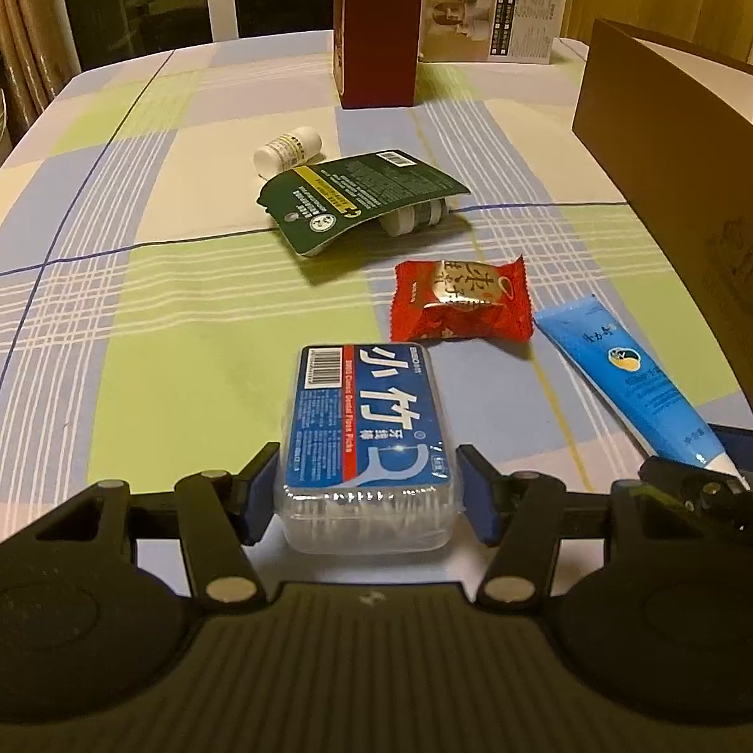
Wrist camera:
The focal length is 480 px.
Were the wrist camera rolled upside down about its lens axis, would the red snack packet at <443, 299> show up to the right or left of the small white bottle at <291, 149>?
Answer:
left
Working right-to-left across the frame, which of the red snack packet at <443, 299> and the small white bottle at <291, 149> gets handled last, the small white bottle at <291, 149> or the red snack packet at <443, 299>?
Answer:
the small white bottle
